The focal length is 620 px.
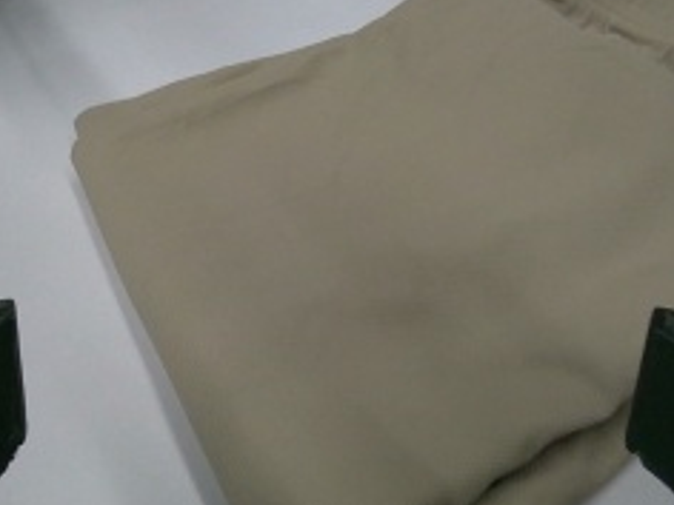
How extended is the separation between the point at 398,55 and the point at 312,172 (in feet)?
0.216

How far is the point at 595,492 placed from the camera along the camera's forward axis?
0.156 m

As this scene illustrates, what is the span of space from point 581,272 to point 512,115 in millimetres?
65

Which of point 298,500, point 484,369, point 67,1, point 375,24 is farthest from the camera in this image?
point 67,1

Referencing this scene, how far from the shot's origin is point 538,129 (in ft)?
0.698

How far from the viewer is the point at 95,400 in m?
0.169

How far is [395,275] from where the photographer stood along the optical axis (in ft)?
0.600

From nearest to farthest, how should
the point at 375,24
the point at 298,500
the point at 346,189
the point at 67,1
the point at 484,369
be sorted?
the point at 298,500 → the point at 484,369 → the point at 346,189 → the point at 375,24 → the point at 67,1

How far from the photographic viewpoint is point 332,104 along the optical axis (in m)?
0.232

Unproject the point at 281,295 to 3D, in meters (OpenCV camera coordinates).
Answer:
(-0.017, 0.013, 0.180)

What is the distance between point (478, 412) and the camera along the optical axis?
0.156 metres

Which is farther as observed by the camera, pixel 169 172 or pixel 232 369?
pixel 169 172

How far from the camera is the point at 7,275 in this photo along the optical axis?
197mm

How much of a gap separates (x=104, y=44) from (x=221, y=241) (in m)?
0.143

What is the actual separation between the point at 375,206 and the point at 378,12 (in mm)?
127

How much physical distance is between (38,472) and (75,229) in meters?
0.087

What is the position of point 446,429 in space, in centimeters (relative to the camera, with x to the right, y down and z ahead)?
(2.6, 4.3, 15.3)

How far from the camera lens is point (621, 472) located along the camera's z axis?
159mm

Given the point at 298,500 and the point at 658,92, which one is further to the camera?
the point at 658,92

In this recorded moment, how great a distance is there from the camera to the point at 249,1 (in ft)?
0.969

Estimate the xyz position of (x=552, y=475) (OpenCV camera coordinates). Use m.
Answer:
(0.051, 0.053, 0.153)

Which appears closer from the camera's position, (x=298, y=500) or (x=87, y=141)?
(x=298, y=500)

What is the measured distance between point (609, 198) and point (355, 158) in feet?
0.256
